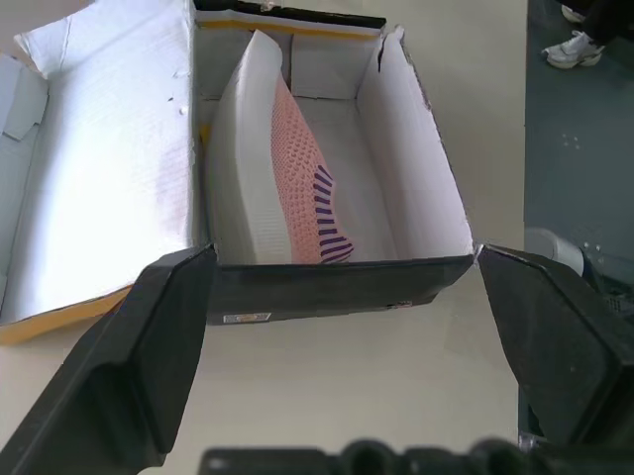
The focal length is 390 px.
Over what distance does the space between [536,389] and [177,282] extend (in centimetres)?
7.4

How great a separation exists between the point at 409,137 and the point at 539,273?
0.529 feet

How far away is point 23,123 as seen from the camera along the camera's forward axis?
0.204m

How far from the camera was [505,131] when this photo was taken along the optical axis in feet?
1.019

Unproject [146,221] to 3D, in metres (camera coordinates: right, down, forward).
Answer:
(-0.068, -0.007, 0.156)

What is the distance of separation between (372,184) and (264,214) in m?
0.100

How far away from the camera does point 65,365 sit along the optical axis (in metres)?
0.060

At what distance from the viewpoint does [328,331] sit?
219 mm

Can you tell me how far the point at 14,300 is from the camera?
0.176 m

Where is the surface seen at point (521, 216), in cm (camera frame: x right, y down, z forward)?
(14.6, -1.6, 27.7)

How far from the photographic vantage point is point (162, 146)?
166 millimetres

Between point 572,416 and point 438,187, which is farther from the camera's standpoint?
point 438,187

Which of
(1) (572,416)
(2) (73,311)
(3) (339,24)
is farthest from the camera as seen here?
(3) (339,24)

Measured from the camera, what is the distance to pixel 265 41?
0.221m

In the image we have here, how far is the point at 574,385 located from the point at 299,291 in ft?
0.401

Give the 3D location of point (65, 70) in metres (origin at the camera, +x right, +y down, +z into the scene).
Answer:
(-0.141, -0.094, 0.217)

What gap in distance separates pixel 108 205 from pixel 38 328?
0.065m

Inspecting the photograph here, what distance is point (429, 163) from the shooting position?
206 millimetres

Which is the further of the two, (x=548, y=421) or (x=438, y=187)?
(x=438, y=187)

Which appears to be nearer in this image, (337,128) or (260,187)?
(260,187)

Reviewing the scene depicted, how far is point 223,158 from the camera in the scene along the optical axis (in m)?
0.197

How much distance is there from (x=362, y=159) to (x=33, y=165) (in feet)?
0.632

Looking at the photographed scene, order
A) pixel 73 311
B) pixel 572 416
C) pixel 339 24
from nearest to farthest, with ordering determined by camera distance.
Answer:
pixel 572 416, pixel 73 311, pixel 339 24
